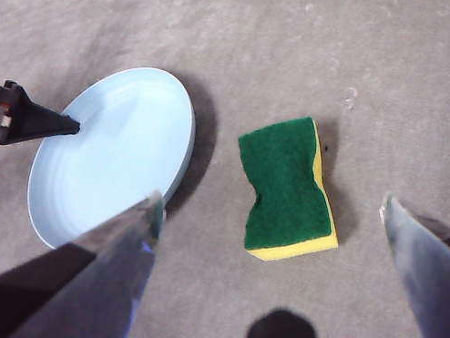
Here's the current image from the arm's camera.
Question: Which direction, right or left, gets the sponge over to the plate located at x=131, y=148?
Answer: left

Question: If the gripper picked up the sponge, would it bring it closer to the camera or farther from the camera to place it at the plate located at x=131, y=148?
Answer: farther

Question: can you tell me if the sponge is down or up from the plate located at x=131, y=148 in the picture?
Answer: down

